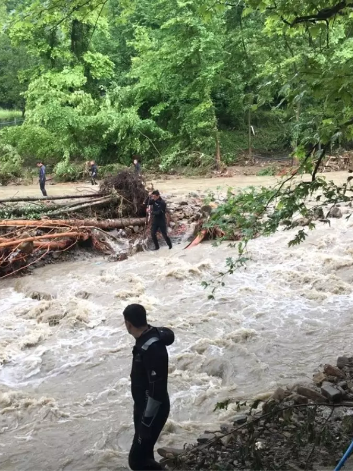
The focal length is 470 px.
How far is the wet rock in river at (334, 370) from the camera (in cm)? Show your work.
Edges: (323, 369), (344, 374)
Actual size: about 25.2 cm
Apparent size = sqrt((344 - 323)^2 + (374 - 369)^2) = 22 px
Depth = focal length * actual size / apparent size = 470 * 25.2 / 22 = 538.4 cm
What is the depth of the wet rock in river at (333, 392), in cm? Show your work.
Edges: (321, 384), (341, 399)
Actual size: about 24.1 cm
Apparent size = sqrt((341 - 321)^2 + (399 - 384)^2) = 25 px
Depth = focal length * actual size / apparent size = 470 * 24.1 / 25 = 453.1 cm
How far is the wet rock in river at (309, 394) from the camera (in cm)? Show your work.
Edges: (296, 387), (326, 400)
Actual size: about 32.8 cm
Apparent size = sqrt((326 - 296)^2 + (400 - 387)^2) = 33 px
Depth = focal length * actual size / apparent size = 470 * 32.8 / 33 = 467.2 cm
